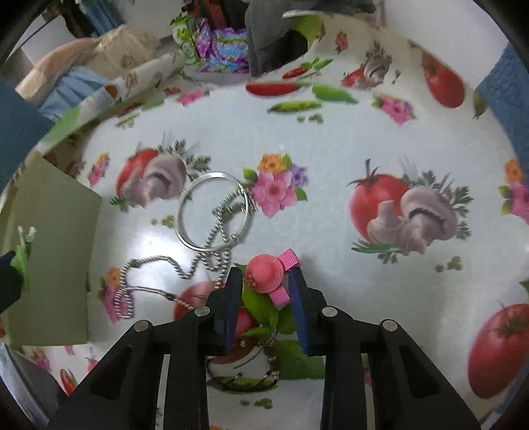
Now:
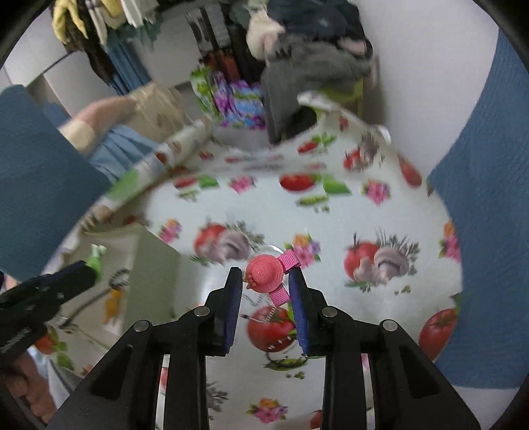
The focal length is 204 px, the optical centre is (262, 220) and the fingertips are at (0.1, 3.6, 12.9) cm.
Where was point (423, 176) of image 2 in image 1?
[467, 86]
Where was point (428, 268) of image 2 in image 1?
[486, 230]
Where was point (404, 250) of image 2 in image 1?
[447, 196]
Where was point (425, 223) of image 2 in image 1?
[475, 158]
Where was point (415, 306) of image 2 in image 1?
[468, 294]
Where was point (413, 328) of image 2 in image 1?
[464, 333]
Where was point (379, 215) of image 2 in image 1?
[403, 139]
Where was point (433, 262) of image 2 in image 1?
[494, 221]
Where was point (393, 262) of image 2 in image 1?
[433, 213]
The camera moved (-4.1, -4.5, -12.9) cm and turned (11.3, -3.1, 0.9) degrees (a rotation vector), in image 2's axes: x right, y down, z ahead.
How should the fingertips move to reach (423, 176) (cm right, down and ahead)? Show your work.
Same point in image 1: (467, 86)
Lens distortion: too large to triangulate
Depth by eye ~ 21.8 cm
Right of the camera ~ 23.0 cm
Down from the camera ~ -6.4 cm
Offset = (right, down, depth) - fingertips = (23.0, -6.4, 21.8) - (0.1, 3.6, 12.9) = (22.9, -10.0, 8.9) cm
Between the fingers? no
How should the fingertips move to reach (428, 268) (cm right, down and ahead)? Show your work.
Same point in image 1: (486, 230)
Lens distortion: too large to triangulate
Depth by eye ~ 20.0 cm
Right of the camera ~ 22.3 cm
Down from the camera ~ 6.4 cm
Offset = (right, down, depth) - fingertips = (22.3, 6.4, 20.0) - (0.1, 3.6, 12.9) = (22.2, 2.8, 7.1) cm
Between the fingers? no
